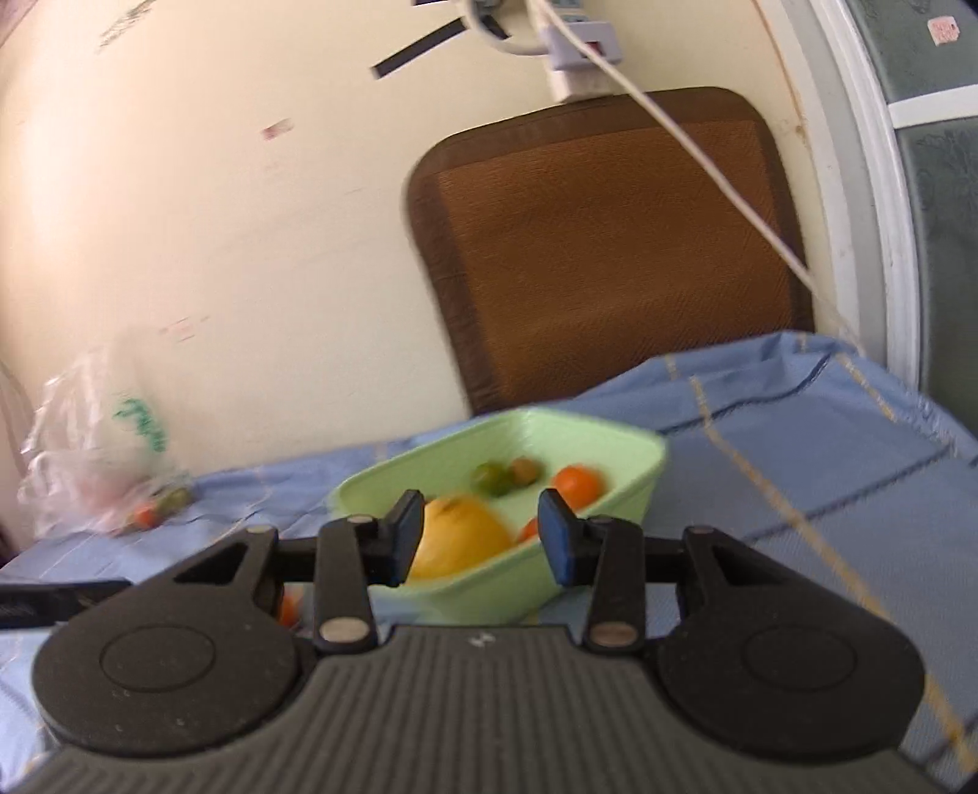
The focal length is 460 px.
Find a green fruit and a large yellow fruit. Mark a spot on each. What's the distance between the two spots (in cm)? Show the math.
Green fruit: pixel (490, 478), depth ≈ 33.9 cm
Large yellow fruit: pixel (463, 533), depth ≈ 21.5 cm
Gap across the image ≈ 1.7 cm
Depth gap = 33.9 − 21.5 = 12.4 cm
Distance = √(gap across the image² + depth gap²) = √(1.7² + 12.4²) = 12.5 cm
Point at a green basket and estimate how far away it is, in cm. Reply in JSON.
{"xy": [514, 582], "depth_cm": 19.5}
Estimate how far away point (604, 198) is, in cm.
37.7
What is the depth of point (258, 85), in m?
0.385
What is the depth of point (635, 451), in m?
0.262
